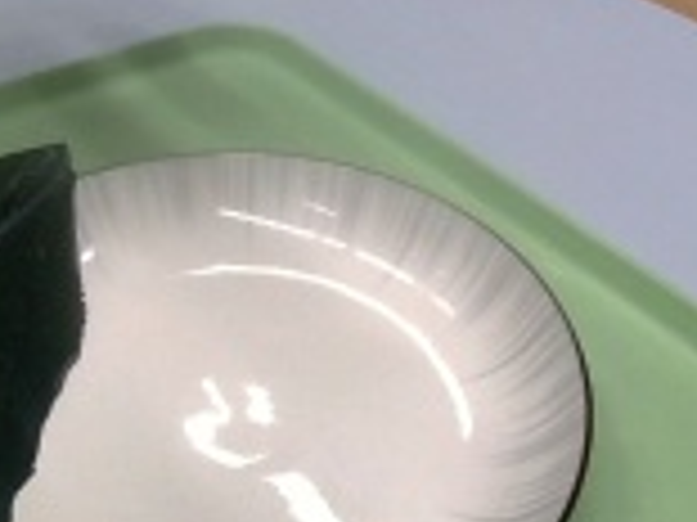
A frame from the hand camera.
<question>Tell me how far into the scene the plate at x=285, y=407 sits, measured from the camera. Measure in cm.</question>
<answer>The camera is 27.4 centimetres from the plate at x=285, y=407.</answer>
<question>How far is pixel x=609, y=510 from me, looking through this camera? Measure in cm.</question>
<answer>Somewhere near 26.2 centimetres.</answer>
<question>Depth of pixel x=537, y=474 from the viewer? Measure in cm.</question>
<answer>Somewhere near 23.9 centimetres.</answer>
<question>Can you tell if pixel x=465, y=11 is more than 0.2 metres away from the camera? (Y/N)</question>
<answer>Y</answer>
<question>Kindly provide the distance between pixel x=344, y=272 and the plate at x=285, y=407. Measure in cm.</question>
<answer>Around 5.3 centimetres.</answer>
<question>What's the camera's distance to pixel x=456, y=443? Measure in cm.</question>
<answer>Pixel x=456, y=443 sits about 26.1 centimetres away.</answer>
